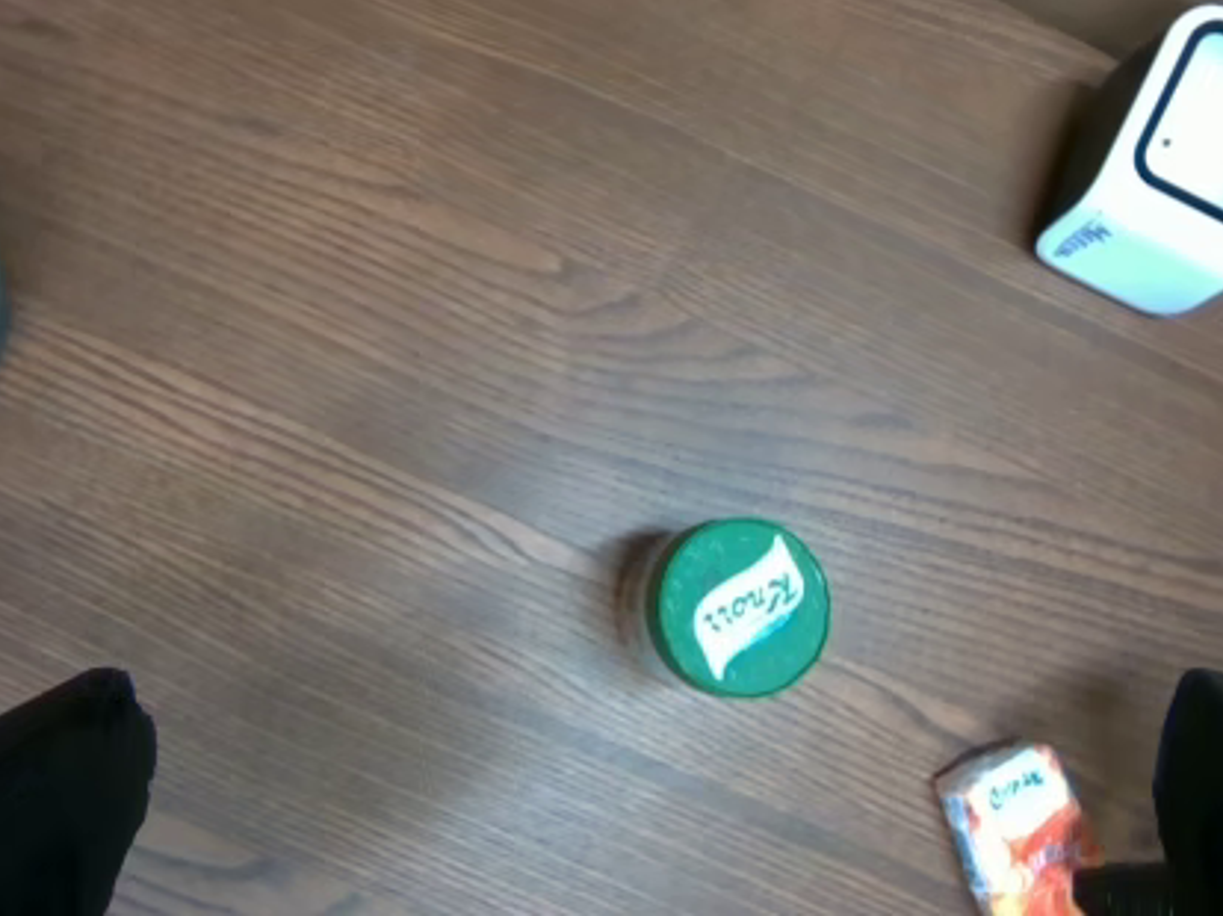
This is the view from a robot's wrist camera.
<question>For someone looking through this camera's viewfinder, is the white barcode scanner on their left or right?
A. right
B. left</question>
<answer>A</answer>
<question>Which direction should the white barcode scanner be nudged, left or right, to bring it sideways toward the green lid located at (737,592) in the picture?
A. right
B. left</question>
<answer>B</answer>
